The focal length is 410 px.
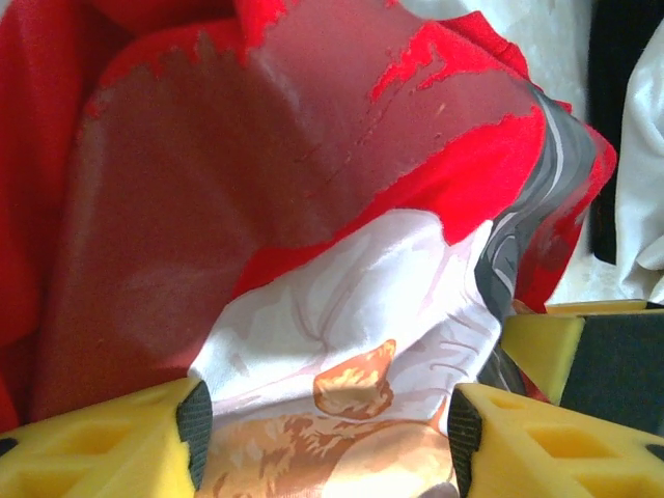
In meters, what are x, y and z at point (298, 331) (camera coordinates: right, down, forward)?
(-0.006, 0.019, 0.096)

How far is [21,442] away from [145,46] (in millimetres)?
73

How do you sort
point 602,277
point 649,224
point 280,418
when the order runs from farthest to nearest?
point 602,277 → point 649,224 → point 280,418

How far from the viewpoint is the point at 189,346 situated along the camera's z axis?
0.09m

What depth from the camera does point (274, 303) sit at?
0.309 feet

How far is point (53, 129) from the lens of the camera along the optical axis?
0.253 ft

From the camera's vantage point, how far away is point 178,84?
0.08 metres

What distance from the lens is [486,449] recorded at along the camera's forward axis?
7.4 centimetres

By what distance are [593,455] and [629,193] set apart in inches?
11.22

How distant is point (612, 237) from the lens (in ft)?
1.01

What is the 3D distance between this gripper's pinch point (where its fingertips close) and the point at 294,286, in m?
0.03

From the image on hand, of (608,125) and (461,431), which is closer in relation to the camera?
(461,431)

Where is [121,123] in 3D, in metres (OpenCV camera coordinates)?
(-0.040, -0.025, 0.080)

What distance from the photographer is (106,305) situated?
0.08 metres

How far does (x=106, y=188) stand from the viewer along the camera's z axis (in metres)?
0.08

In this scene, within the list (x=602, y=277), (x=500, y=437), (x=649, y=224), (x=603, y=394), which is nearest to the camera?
(x=500, y=437)

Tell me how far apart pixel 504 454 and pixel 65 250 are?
0.09 meters

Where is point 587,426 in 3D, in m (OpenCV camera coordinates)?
(0.045, 0.030, 0.070)

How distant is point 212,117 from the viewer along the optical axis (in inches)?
3.24

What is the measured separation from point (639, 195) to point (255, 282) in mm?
303

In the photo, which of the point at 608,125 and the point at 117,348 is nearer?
the point at 117,348

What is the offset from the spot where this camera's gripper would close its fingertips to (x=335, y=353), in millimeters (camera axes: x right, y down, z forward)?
(2, -10, 4)

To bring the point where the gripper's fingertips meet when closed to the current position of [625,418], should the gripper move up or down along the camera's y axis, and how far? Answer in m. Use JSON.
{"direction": "down", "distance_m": 0.024}

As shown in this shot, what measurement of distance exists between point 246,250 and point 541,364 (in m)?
0.13

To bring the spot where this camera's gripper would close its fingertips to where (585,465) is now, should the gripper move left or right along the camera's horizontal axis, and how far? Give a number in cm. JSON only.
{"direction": "right", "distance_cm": 3.7}

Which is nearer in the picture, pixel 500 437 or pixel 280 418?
pixel 500 437
